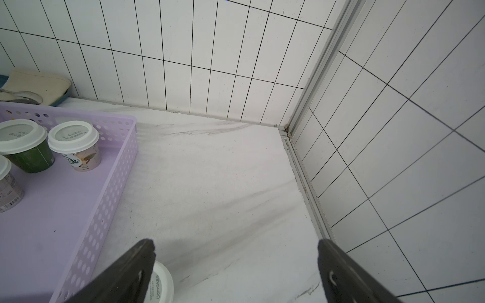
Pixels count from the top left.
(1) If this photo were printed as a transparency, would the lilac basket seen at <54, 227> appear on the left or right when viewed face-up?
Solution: left
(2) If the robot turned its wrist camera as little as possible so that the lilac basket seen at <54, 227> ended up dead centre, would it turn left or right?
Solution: left
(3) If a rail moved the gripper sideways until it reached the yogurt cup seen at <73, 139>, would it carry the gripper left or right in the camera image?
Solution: left
